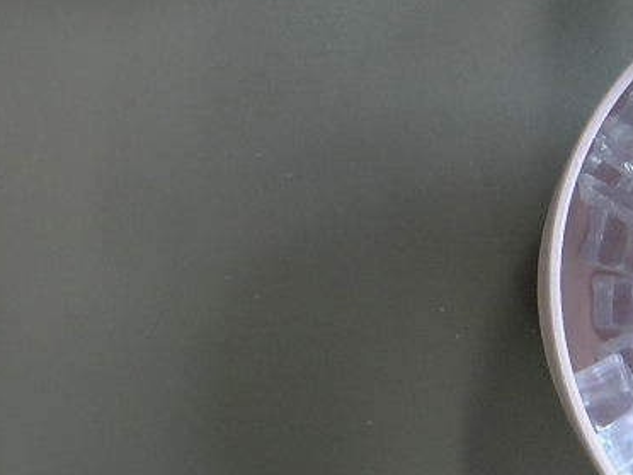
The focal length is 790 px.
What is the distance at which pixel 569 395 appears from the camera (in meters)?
0.228

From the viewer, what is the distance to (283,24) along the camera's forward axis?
343mm

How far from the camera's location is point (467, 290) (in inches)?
13.08

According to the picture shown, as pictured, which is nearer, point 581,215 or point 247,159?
point 581,215

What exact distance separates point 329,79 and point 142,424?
166 mm

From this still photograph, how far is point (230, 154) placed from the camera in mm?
337

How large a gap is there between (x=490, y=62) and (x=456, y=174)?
0.169ft

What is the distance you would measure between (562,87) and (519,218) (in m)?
0.060

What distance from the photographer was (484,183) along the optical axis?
33.7cm

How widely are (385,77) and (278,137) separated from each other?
5.3cm

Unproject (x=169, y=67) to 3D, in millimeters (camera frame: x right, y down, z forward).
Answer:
(-65, -75, 340)

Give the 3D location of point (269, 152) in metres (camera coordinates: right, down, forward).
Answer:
(-0.020, -0.037, 0.337)

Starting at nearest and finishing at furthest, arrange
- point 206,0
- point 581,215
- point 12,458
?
point 581,215 < point 12,458 < point 206,0

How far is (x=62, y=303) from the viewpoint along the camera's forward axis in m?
0.329

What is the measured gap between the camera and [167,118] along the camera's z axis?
0.338 metres

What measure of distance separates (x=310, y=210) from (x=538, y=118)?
104 millimetres

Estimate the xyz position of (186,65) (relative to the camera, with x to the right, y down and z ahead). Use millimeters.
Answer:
(-57, -76, 341)

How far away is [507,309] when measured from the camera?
1.088ft

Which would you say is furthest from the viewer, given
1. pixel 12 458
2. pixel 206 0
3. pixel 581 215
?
pixel 206 0

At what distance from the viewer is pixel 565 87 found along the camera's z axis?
1.122 ft

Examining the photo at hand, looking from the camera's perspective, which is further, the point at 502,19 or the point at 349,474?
the point at 502,19

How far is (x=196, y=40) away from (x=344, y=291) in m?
0.128

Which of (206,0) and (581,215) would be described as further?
(206,0)
